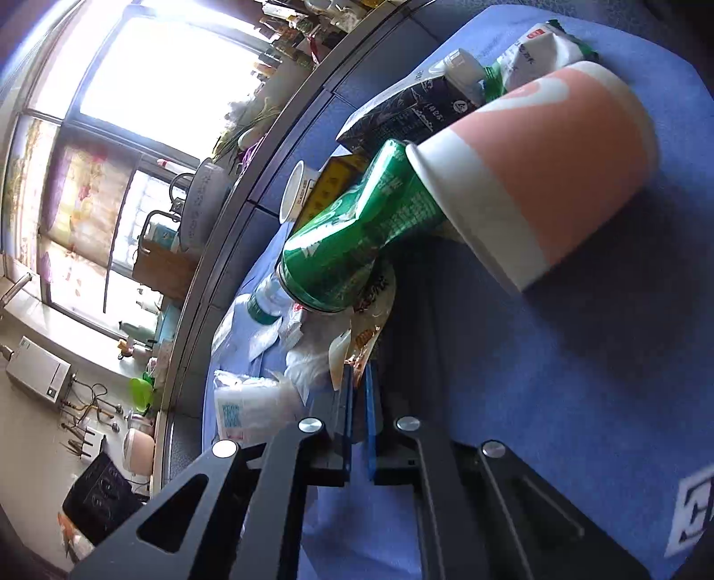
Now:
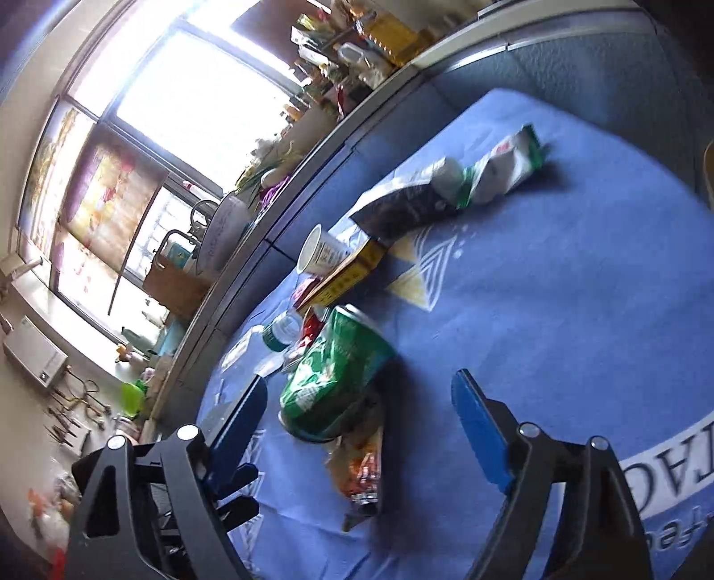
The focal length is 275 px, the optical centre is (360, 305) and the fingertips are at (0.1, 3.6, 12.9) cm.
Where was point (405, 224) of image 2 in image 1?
[415, 138]
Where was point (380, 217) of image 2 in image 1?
[379, 131]
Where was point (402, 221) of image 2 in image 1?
[410, 135]
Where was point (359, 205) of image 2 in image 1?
[348, 125]
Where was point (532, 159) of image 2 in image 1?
[579, 45]
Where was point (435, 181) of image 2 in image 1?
[451, 74]
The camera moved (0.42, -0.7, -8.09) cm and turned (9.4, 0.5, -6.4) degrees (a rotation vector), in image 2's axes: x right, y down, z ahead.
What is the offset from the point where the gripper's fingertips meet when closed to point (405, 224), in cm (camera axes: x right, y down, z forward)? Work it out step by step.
Same point in image 1: (415, 138)
Lens distortion: too large to triangulate
Depth ≈ 28.8 cm
Right of the camera ≈ 5.0 cm
Down from the camera ≈ -8.9 cm
Offset = (right, down, depth) - fingertips = (5.0, -8.9, 28.8) - (0.1, 3.6, 12.9) = (4.9, -12.5, 15.9) cm
Between the fingers? no
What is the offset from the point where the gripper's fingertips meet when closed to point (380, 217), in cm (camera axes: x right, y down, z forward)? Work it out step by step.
Same point in image 1: (379, 131)
Lens distortion: too large to triangulate
Depth ≈ 29.8 cm
Right of the camera ≈ 2.3 cm
Down from the camera ≈ -10.0 cm
Offset = (right, down, depth) - fingertips = (2.3, -10.0, 29.8) - (0.1, 3.6, 12.9) = (2.2, -13.6, 16.9) cm
Between the fingers? no
